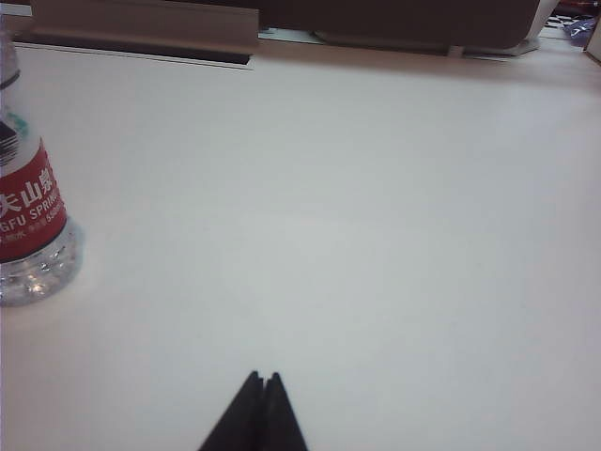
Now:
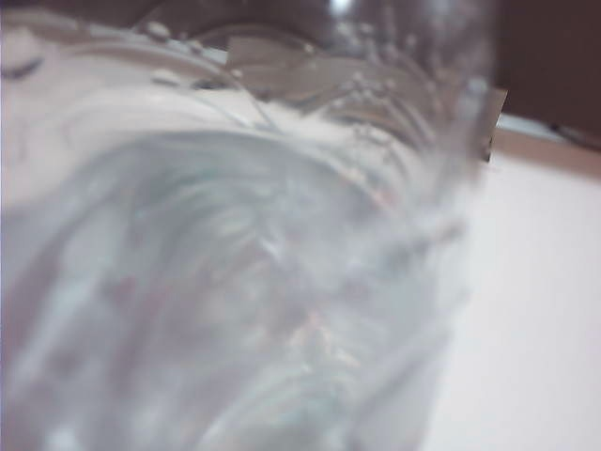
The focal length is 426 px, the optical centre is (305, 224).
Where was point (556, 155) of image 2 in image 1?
[306, 54]
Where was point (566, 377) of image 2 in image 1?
[241, 165]
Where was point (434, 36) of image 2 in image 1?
out of view
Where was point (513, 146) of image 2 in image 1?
[275, 52]
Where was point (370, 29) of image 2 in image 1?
out of view
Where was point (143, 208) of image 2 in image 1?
out of view
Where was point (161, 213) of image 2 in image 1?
out of view
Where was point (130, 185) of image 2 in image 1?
out of view
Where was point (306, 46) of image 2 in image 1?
out of view
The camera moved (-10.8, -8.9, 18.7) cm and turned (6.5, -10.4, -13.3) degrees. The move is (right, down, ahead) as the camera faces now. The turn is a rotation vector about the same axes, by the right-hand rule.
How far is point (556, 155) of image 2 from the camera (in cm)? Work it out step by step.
Match in image 1: (306, 54)
Lens distortion: small
Corrected for the turn = (306, 54) rotated by (-6.5, 10.4, 13.3) degrees = (416, 118)
Shift in x = 416 - 556 = -140 px
Pixels from centre = 416 - 305 = 111 px
Depth = (focal length * move right - pixels from centre * move ahead) / shift = (426 * (-10.8) - 111 * 18.7) / (-140) = (-4600.8 - 2075.7) / (-140) = -6676.5 / (-140) = 47.7 cm
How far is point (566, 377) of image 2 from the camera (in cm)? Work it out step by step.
Match in image 1: (241, 165)
Lens distortion: small
Corrected for the turn = (241, 165) rotated by (-6.5, 10.4, 13.3) degrees = (328, 210)
Shift in x = 328 - 566 = -238 px
Pixels from centre = 328 - 305 = 23 px
Depth = (focal length * move right - pixels from centre * move ahead) / shift = (426 * (-10.8) - 23 * 18.7) / (-238) = (-4600.8 - 430.1) / (-238) = -5030.9 / (-238) = 21.1 cm
